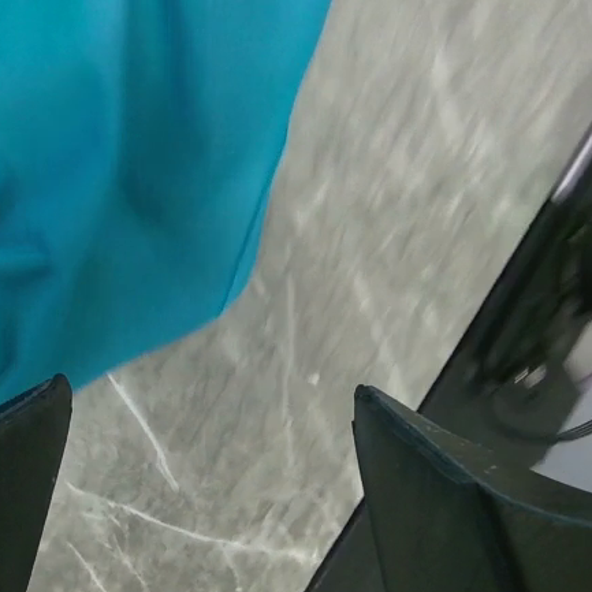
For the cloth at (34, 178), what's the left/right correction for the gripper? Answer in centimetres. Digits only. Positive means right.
-6.1

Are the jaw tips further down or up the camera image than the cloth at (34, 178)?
down

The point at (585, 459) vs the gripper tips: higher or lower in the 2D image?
lower

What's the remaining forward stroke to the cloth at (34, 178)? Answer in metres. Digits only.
0.071

